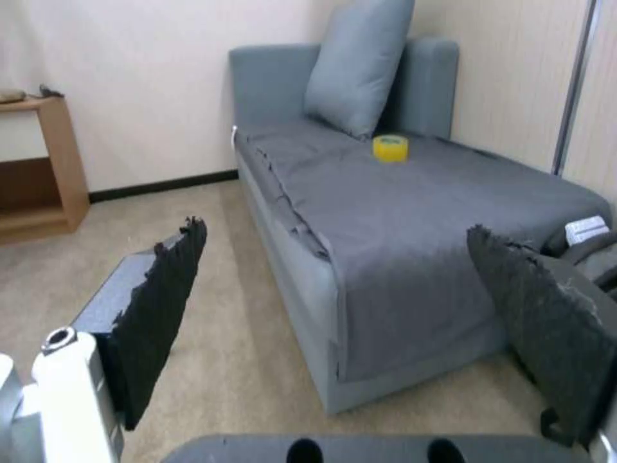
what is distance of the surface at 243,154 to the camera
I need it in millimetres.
Around 1295 millimetres.
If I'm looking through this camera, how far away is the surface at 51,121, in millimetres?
It's 1373 millimetres away.
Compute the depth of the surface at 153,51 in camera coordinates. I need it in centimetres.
164.1 centimetres.
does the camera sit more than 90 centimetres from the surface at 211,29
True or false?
True
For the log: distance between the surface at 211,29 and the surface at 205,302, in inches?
I'd say 47.9 inches.
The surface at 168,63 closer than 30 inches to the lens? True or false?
False
